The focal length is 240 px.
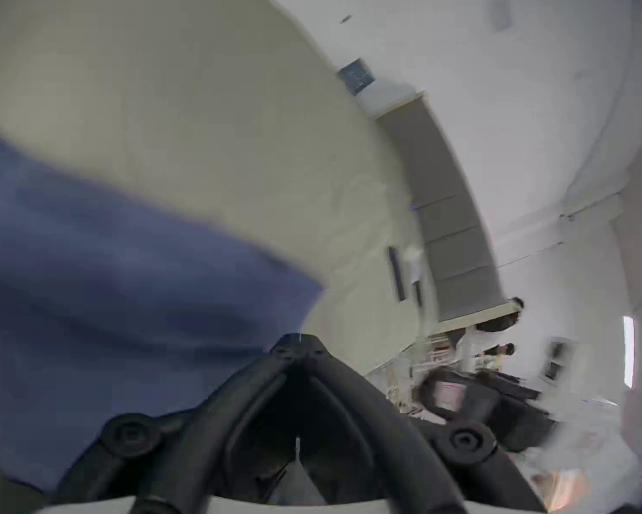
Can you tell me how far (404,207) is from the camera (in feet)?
2.911

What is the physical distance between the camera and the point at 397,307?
593mm

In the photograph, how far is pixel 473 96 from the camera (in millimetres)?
1159

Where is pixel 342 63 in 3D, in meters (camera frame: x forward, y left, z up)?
(0.944, -0.122, 0.946)

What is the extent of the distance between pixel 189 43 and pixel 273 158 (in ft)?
0.646

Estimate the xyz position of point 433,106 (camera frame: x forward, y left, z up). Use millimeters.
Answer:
(1249, -737, 931)

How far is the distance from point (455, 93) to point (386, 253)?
1.320m

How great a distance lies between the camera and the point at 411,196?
1.029 metres

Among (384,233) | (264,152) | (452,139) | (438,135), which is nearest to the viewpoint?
(264,152)

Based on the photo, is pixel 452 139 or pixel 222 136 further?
pixel 452 139

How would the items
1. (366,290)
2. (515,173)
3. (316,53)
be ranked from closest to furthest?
(366,290), (316,53), (515,173)

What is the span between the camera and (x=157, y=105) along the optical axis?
0.156 meters

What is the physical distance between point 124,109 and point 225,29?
0.290 m

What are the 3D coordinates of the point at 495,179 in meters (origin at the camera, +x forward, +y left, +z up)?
(2.176, -1.961, 0.801)

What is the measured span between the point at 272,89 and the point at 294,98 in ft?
0.248

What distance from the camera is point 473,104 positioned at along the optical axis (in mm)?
1227

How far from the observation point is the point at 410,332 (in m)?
0.655

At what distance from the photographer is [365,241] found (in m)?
0.500

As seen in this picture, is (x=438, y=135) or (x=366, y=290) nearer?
(x=366, y=290)

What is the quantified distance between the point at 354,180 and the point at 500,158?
7.234 feet

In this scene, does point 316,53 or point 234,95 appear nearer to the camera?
point 234,95

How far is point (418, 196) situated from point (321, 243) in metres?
0.832

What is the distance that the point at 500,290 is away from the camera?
0.784 metres
